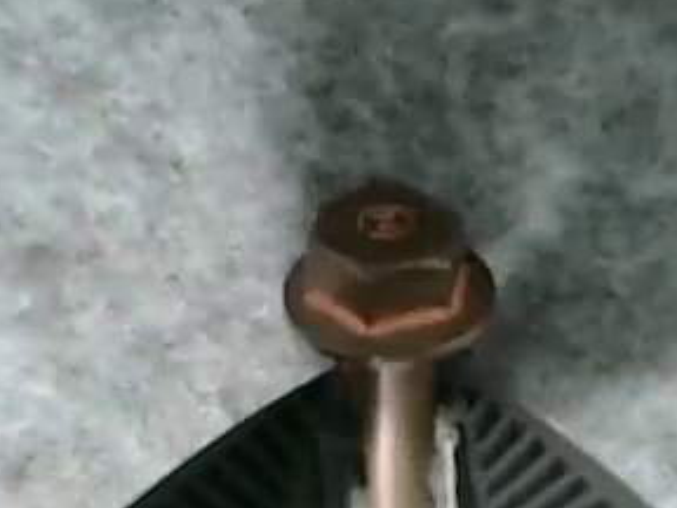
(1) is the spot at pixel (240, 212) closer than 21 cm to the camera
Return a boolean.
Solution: true
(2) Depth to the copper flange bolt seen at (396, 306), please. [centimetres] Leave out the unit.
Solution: 9.8
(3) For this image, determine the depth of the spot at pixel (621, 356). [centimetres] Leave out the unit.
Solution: 10.2
